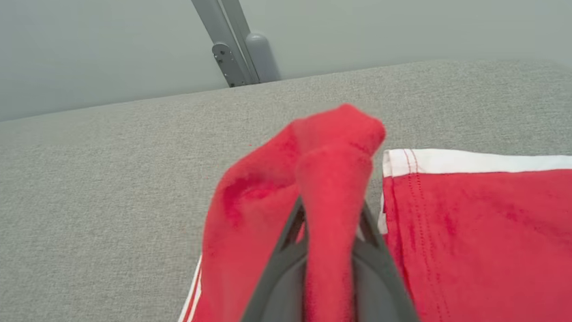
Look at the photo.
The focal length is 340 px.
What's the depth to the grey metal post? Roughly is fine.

about 60 centimetres

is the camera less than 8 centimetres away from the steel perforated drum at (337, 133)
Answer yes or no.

steel perforated drum not visible

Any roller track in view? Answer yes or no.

no

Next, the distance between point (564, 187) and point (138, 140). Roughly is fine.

about 37 centimetres

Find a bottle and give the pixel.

bottle not visible

